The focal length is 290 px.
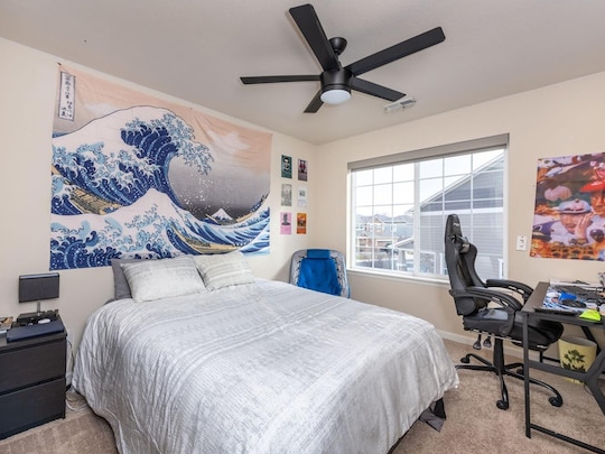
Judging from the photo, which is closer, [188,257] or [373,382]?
[373,382]

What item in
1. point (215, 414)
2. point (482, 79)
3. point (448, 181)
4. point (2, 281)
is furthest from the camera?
point (448, 181)

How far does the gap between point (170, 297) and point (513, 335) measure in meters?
2.58

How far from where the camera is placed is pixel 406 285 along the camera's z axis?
354cm

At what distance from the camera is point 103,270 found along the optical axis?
7.74 feet

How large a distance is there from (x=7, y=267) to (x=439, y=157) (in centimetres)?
409

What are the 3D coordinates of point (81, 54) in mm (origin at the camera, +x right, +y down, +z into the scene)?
(-1696, -1318, 2137)

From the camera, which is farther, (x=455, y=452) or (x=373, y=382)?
(x=455, y=452)

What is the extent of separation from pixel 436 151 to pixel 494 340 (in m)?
2.02

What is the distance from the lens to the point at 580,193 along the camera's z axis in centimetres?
254

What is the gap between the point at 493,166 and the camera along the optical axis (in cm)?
310

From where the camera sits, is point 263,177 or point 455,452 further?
point 263,177

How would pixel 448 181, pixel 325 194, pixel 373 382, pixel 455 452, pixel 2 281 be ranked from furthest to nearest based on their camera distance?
pixel 325 194 → pixel 448 181 → pixel 2 281 → pixel 455 452 → pixel 373 382

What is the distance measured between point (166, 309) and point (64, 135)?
1.60m

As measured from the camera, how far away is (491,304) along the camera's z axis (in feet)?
9.78

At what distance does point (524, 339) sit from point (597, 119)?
6.75ft

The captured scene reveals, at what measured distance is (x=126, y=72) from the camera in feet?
7.84

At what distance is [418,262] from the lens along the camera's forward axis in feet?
11.7

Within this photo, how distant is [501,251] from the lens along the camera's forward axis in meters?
3.04

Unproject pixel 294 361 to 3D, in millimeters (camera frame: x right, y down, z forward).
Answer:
(-41, 611, 1291)

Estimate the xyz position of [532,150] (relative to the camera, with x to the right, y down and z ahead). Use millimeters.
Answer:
(2150, -712, 2773)

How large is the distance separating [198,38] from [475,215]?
3113 millimetres

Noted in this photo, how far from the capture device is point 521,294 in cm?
265
